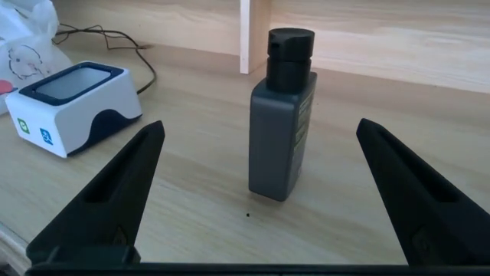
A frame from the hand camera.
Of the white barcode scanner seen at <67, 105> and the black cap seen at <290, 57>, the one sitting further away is the white barcode scanner.
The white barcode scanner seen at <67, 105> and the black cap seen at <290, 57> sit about 21.8 cm from each other.
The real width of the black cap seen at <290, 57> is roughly 2.7 cm.
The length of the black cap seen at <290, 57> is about 4.1 cm.
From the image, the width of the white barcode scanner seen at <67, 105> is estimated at 13.7 cm.
